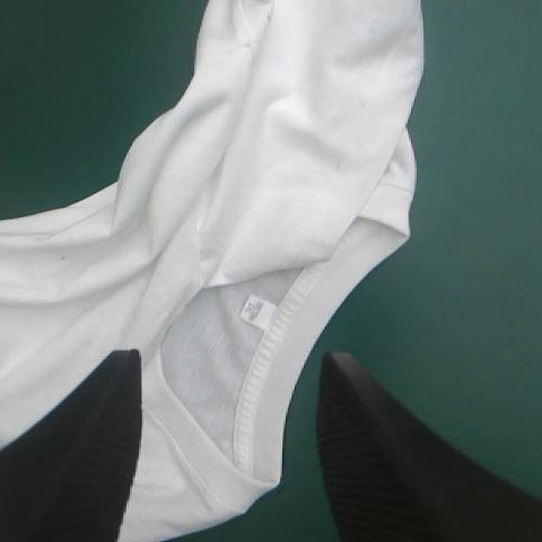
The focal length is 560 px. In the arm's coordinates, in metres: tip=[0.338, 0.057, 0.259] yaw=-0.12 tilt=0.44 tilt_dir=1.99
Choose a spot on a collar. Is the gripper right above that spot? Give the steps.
Collar: at (281, 339)
Spot straight below the gripper: (302, 310)
Error right in the picture ≈ -0.010 m
Error up in the picture ≈ -0.015 m
Picture right, in the arm's axes = (cos(yaw), sin(yaw)) = (cos(-0.12), sin(-0.12)) = (0.993, -0.120)
Picture up, in the arm's axes = (-sin(yaw), cos(yaw)) = (0.120, 0.993)
Move = error right · picture right + error up · picture up = -0.010 · (0.993, -0.120) + (-0.015) · (0.120, 0.993) = (-0.012, -0.014) m
Target = tip + move = (0.338, 0.057) + (-0.012, -0.014) = (0.326, 0.043) m
Length of the move = √((-0.012)² + (-0.014)²) = 0.018 m
Lined up (within 0.02 m)? 0.018 < 0.02, so yes
